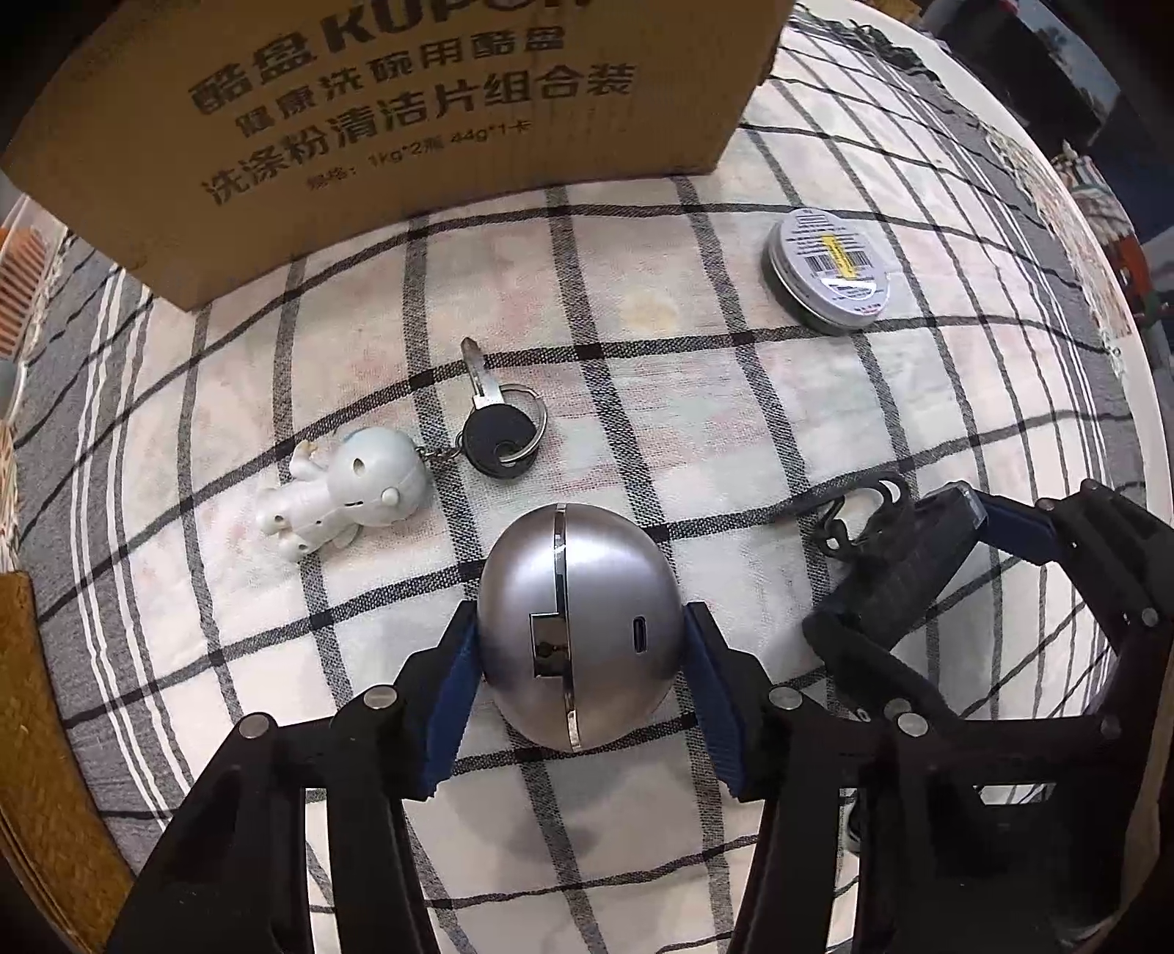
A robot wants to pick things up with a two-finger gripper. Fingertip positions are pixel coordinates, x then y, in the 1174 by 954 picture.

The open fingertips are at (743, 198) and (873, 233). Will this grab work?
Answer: No

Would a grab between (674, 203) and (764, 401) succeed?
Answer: No

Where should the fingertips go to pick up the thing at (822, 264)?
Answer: [[750, 215], [883, 346]]

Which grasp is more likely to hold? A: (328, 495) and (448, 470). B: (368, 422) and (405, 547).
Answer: B

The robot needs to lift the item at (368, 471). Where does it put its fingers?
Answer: [[332, 404], [377, 575]]

